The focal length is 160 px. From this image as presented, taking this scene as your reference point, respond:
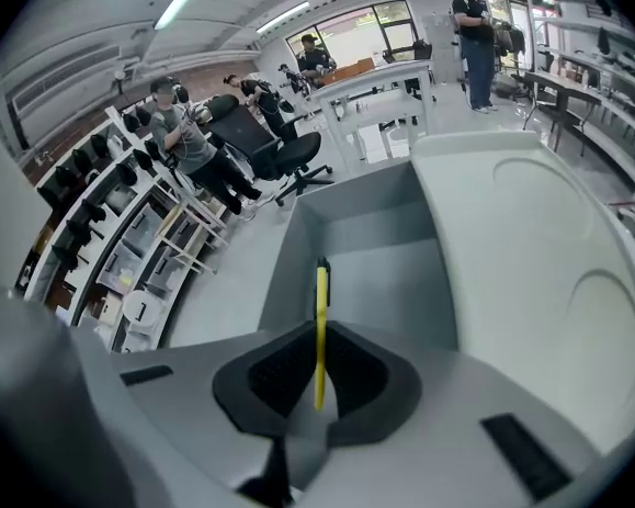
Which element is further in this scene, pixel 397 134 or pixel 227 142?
pixel 397 134

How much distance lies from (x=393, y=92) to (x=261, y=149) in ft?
3.423

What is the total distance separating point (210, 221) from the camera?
1.846m

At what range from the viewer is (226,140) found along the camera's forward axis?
0.973m

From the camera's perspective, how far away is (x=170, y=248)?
1.379 meters

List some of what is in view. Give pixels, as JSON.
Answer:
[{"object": "utility knife", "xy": [321, 294]}, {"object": "box", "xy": [363, 203]}, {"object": "white lid", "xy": [525, 238]}]

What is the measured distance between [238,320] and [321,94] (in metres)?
1.470

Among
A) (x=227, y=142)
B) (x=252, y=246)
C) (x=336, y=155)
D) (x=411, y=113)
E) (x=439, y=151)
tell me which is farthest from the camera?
(x=336, y=155)

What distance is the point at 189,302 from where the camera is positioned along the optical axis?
1.467m

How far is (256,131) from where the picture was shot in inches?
45.10

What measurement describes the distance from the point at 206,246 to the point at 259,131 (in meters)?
1.555

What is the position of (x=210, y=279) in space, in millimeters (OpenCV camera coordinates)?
(-1091, 271, 1515)

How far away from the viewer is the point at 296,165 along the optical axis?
3.726ft

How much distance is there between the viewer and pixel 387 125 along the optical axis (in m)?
1.741

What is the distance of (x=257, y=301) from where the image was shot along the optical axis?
1128 mm

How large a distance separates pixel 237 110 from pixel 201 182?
778mm

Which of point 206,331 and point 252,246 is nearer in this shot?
point 206,331

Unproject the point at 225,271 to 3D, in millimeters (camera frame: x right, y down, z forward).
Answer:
(-883, 178, 1474)
